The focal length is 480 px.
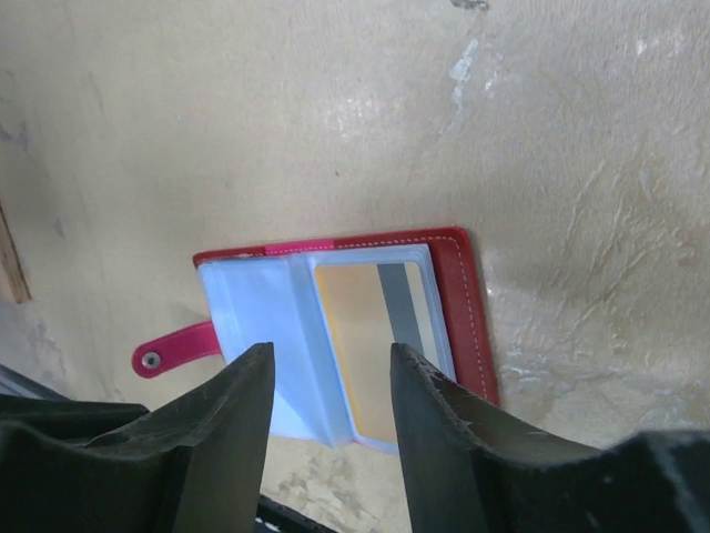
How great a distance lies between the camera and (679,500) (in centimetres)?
3.1

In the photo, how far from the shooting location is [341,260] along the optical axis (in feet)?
0.676

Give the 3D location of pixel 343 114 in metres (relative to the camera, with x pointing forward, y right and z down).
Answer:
(0.185, -0.005, -0.058)

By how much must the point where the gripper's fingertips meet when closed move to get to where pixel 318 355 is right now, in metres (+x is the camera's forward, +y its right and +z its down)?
(0.080, -0.010, 0.014)

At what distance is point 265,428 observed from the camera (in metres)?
0.119

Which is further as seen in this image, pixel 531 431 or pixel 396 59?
pixel 396 59

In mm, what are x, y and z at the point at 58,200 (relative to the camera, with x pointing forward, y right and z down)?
(346, -219, -49)

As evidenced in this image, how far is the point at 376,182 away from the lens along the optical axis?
0.609ft

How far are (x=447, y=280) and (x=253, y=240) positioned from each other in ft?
0.337

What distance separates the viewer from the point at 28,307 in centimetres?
45.9

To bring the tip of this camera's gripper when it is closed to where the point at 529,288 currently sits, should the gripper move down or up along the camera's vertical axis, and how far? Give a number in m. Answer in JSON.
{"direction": "up", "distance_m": 0.021}

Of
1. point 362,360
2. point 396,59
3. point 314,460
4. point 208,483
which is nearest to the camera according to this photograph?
point 208,483

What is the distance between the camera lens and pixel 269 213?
224mm

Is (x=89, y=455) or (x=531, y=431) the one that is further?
(x=531, y=431)

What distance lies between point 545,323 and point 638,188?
0.171 feet

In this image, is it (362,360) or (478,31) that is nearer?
(478,31)

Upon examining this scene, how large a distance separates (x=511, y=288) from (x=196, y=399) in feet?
0.378

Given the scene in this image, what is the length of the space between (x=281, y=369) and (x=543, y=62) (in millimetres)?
177

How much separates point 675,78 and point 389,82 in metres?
0.084

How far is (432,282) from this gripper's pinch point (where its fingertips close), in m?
0.055

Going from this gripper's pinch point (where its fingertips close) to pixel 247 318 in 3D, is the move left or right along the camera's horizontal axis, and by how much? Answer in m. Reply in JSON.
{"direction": "left", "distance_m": 0.047}

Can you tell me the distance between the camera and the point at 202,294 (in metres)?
0.278

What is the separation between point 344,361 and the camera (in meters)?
0.225

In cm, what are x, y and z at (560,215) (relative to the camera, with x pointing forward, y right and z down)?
(15.2, 6.4, -1.6)

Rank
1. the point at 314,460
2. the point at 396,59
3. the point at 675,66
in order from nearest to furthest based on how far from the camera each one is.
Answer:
the point at 675,66
the point at 396,59
the point at 314,460

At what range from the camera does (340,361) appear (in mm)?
226

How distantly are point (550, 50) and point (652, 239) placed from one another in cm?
6.1
